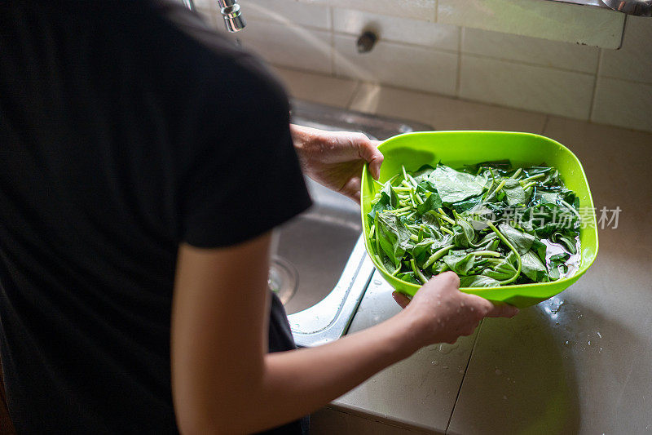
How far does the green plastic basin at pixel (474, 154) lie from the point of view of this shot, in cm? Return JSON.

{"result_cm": 111.6}

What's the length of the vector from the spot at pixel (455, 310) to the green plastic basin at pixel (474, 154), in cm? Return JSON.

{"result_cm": 28.6}

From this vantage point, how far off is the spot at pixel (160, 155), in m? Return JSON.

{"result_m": 0.686}

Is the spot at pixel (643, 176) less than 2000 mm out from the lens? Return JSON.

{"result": true}

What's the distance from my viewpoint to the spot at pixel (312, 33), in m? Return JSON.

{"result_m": 1.383}

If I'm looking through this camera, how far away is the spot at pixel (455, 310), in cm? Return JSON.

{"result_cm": 88.5}

